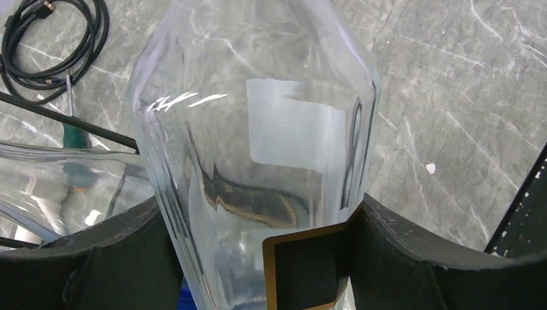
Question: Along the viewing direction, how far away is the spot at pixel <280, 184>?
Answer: 9.8 centimeters

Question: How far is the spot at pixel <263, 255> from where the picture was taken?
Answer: 10.5 centimeters

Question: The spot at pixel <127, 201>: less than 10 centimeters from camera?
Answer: no

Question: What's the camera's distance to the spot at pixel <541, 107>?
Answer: 28.9 centimeters

